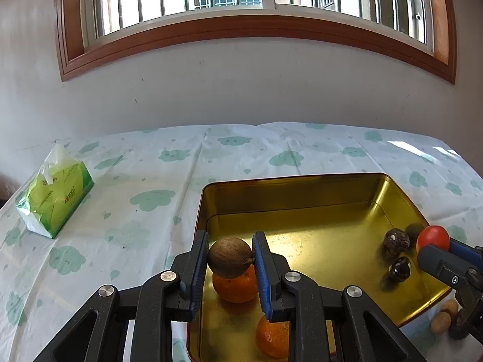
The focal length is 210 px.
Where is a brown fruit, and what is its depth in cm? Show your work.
Location: (231, 254)
Opposite edges: (213, 243), (245, 271)
Span in pixels = sqrt((245 - 213)^2 + (271 - 243)^2) = 43 px
Actual span: about 2.3 cm
Depth = focal length * actual span / span in pixels = 210 * 2.3 / 43 = 11.2 cm
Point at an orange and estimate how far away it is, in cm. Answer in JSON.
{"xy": [240, 290], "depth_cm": 14.2}
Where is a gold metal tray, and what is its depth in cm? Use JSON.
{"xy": [328, 224], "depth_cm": 22.1}
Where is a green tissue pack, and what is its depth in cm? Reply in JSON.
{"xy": [62, 181], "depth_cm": 24.3}
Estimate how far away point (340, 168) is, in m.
0.32
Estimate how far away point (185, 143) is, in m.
0.42
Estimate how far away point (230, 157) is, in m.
0.36
